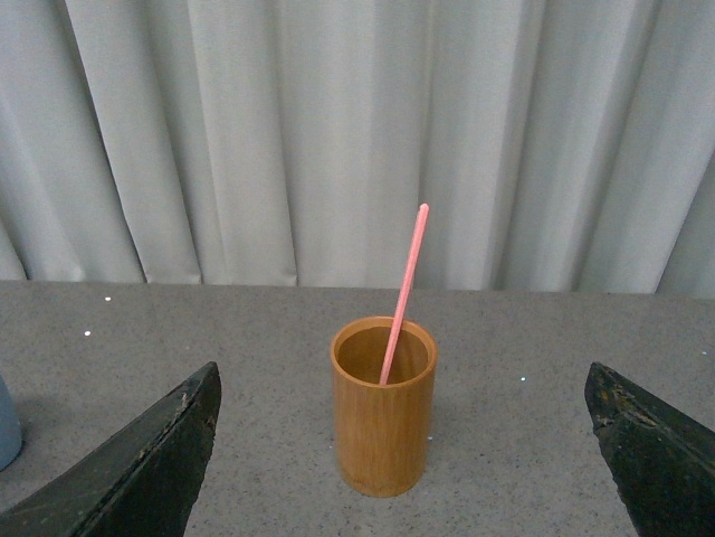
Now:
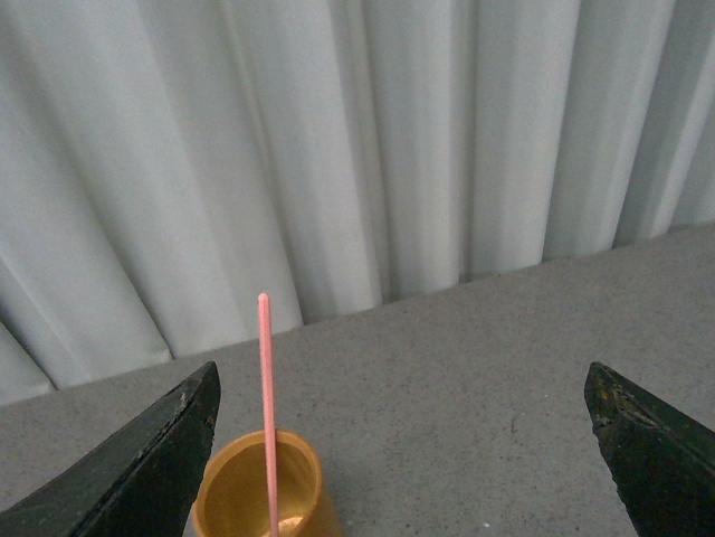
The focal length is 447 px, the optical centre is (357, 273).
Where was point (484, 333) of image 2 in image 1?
[583, 335]
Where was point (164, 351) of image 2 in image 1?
[293, 276]
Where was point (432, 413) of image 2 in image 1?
[521, 381]
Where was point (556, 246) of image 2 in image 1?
[674, 285]
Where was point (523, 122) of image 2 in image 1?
[671, 149]
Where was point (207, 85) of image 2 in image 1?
[403, 56]
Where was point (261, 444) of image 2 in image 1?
[387, 328]
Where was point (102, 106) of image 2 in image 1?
[317, 58]
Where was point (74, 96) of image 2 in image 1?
[299, 47]
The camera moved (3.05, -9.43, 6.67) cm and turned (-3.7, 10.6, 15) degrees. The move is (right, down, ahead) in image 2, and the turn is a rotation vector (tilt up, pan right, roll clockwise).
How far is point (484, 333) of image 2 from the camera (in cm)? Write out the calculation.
Same point in image 1: (583, 335)
Lens distortion: small
Without the rotation = (583, 335) rotated by (3.7, -10.6, -15) degrees = (491, 257)
Parallax in y = 257 - 333 = -76 px
Pixels from centre = 257 - 273 = -16 px
Depth = (focal length · move down - pixels from centre · move ahead) / parallax = (447 · (-9.43) - (-16) · 6.67) / (-76) = (-4215.21 - (-106.72)) / (-76) = -4108.49 / (-76) = 54.1 cm
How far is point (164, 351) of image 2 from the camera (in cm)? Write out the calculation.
Same point in image 1: (293, 276)
Lens distortion: small
Without the rotation = (293, 276) rotated by (3.7, -10.6, -15) degrees = (205, 275)
Parallax in y = 275 - 351 = -76 px
Pixels from centre = 275 - 273 = 2 px
Depth = (focal length · move down - pixels from centre · move ahead) / parallax = (447 · (-9.43) - 2 · 6.67) / (-76) = (-4215.21 - 13.34) / (-76) = -4228.55 / (-76) = 55.6 cm
